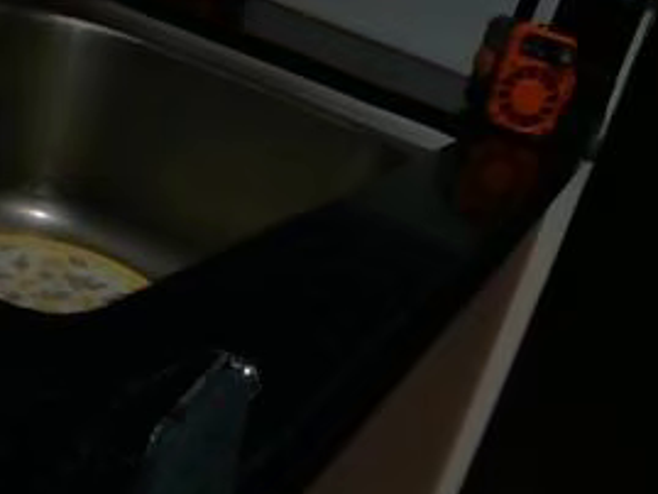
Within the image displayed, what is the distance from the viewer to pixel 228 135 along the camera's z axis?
2.705 ft

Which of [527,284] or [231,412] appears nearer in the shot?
[231,412]

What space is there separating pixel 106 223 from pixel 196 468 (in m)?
0.779

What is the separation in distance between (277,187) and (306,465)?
21.49 inches

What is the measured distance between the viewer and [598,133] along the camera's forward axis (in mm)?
913

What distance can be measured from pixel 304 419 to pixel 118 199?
0.604 meters

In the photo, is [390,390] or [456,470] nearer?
[390,390]

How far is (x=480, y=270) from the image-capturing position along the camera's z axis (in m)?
0.487

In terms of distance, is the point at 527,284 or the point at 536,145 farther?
the point at 527,284

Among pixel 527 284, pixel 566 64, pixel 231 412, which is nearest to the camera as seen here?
pixel 231 412

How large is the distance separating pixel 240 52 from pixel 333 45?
0.124m

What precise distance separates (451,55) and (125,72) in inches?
13.30

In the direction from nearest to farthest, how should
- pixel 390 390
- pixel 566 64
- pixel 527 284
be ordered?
pixel 390 390, pixel 566 64, pixel 527 284

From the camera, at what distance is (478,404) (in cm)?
113.7

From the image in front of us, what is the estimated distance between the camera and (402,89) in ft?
2.800

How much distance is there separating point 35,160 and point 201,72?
15.3 centimetres

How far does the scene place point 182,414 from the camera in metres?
0.090

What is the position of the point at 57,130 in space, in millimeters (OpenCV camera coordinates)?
(-218, -95, 838)

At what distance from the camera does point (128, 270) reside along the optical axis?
0.805m

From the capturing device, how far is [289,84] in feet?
2.699

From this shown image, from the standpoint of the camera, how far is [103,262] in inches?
31.61

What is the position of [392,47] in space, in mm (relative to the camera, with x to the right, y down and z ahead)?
(67, -206, 1017)

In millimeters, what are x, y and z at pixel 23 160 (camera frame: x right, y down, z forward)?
(-244, -71, 837)
